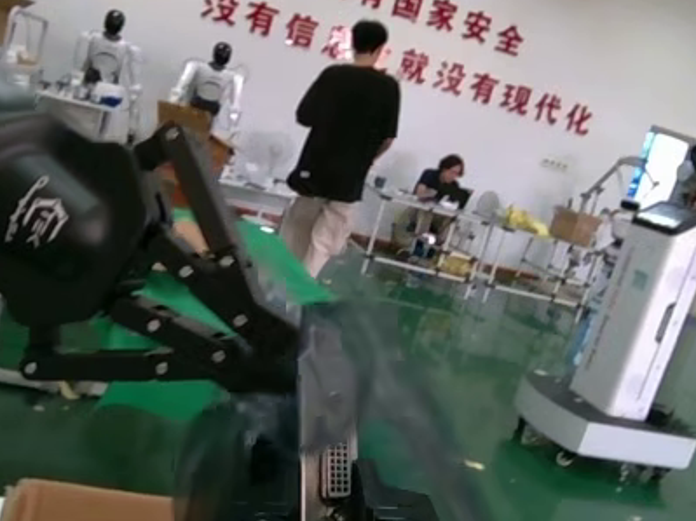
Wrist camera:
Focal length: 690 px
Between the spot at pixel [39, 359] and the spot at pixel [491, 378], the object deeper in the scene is the spot at pixel [491, 378].
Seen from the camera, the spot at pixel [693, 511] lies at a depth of 3.08 metres.
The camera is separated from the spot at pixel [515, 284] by 6.62 metres.
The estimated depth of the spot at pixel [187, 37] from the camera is 6.06 metres.
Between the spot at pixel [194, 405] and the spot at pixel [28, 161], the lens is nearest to the spot at pixel [28, 161].
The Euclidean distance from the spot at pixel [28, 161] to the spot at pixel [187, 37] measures 6.30 metres.
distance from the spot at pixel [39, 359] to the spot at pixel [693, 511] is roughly 3.40 metres
